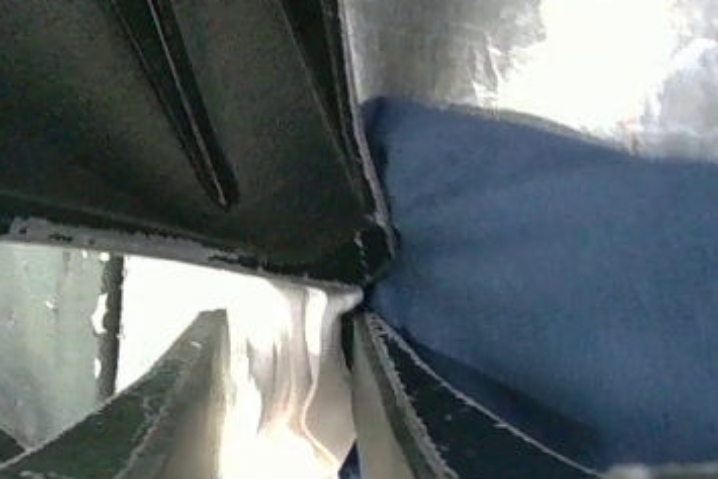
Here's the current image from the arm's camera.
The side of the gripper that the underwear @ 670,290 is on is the right.
